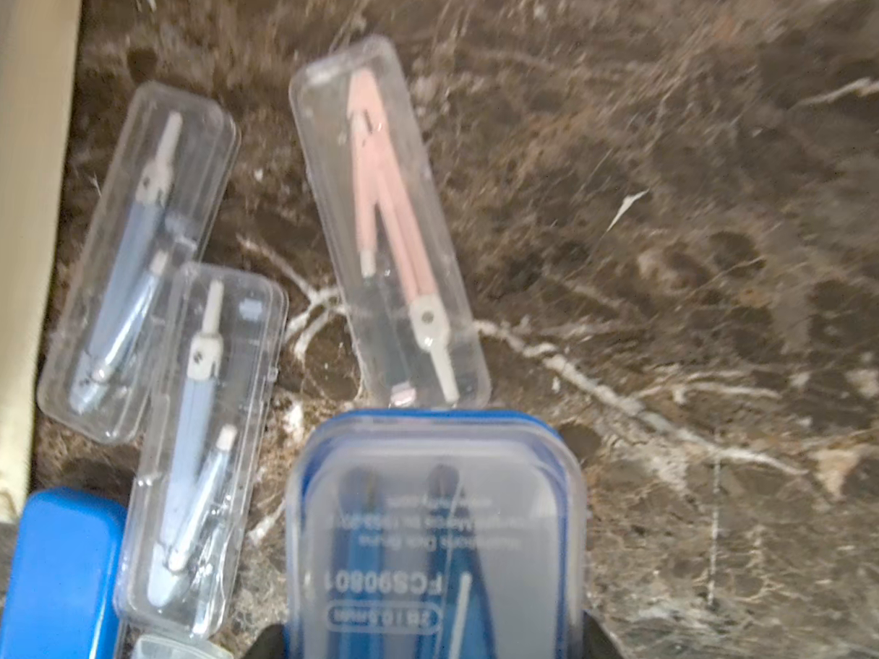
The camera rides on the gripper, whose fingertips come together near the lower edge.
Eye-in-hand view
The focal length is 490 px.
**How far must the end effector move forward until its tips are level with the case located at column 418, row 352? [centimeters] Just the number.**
10.4

